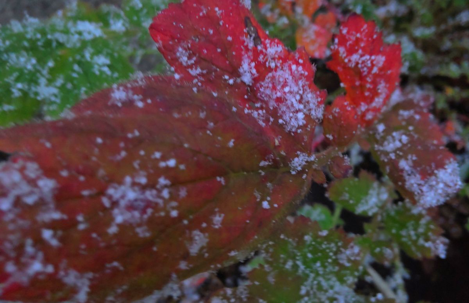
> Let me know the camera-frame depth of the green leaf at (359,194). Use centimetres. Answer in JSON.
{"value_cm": 13.3}
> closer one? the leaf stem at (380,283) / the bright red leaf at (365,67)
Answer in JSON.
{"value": "bright red leaf"}
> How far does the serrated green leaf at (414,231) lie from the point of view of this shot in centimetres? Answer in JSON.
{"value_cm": 13.2}
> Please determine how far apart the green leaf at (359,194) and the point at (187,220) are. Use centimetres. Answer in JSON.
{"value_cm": 7.0}
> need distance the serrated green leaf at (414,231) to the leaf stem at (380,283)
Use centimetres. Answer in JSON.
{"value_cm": 2.2}
